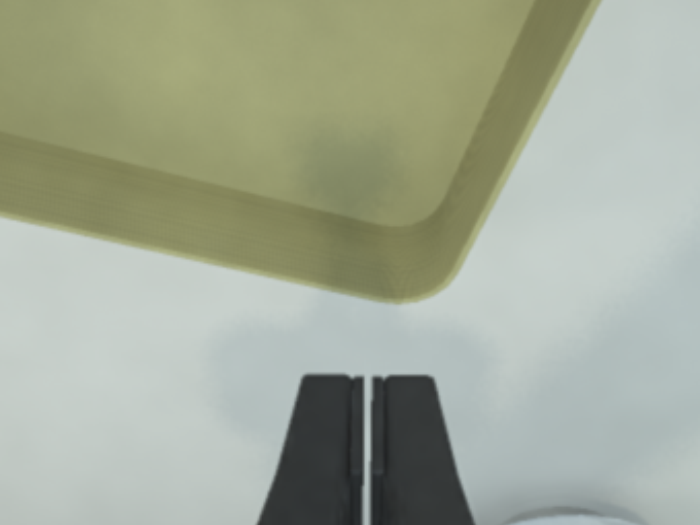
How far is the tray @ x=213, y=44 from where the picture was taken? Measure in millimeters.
Somewhere near 224 mm.
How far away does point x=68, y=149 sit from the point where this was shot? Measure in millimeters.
Around 256 mm.
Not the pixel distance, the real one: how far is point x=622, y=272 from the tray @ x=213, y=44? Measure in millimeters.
I'd say 205 mm.
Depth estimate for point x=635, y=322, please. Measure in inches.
Around 12.3 in.
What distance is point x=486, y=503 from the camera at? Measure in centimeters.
Estimated at 43.3 cm.
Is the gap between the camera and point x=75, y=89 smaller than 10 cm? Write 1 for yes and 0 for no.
0
